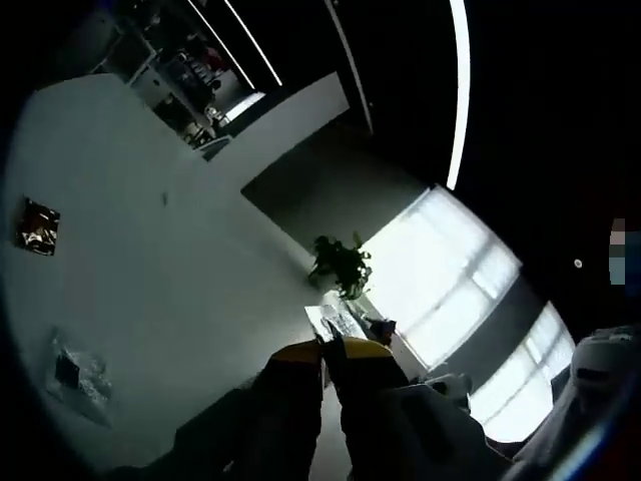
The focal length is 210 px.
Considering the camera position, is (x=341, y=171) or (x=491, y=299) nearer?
(x=491, y=299)

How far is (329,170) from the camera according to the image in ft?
10.891

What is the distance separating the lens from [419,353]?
209.5 centimetres

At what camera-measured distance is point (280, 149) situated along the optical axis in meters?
2.850

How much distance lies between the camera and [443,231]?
8.345ft

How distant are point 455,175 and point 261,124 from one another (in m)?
2.504

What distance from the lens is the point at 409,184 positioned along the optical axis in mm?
2897

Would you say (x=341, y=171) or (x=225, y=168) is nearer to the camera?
(x=225, y=168)

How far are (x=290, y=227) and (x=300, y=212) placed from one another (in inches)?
10.77

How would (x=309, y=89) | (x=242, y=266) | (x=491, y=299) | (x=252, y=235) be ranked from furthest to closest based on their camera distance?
(x=309, y=89) → (x=491, y=299) → (x=252, y=235) → (x=242, y=266)

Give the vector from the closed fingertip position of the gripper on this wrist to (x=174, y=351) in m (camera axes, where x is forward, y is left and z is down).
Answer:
(0.042, 0.163, 0.072)

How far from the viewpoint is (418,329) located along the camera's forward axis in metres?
2.214

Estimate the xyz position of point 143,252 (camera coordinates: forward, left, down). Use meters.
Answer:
(0.215, 0.253, 0.016)

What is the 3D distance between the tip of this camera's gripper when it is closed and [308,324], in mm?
526

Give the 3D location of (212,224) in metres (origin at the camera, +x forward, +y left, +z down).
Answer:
(0.502, 0.296, -0.040)

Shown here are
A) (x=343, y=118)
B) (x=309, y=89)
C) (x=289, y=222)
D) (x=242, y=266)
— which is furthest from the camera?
(x=343, y=118)

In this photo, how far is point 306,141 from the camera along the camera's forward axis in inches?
145.41

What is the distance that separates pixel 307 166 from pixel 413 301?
2644 mm

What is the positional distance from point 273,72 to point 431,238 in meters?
4.646

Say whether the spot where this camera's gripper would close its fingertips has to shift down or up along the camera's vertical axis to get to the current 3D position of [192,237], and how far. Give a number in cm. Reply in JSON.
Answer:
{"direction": "up", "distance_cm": 5.5}

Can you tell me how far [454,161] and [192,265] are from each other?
2503mm

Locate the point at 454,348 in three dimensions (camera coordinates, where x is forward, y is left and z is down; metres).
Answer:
(1.962, -1.551, 1.296)

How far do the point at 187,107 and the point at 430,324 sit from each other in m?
3.747

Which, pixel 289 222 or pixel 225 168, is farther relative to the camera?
pixel 289 222

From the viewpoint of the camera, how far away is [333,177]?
3256 millimetres

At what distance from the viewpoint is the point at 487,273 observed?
7.020ft

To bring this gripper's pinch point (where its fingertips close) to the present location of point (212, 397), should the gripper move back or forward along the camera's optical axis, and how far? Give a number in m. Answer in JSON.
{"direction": "forward", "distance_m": 0.037}
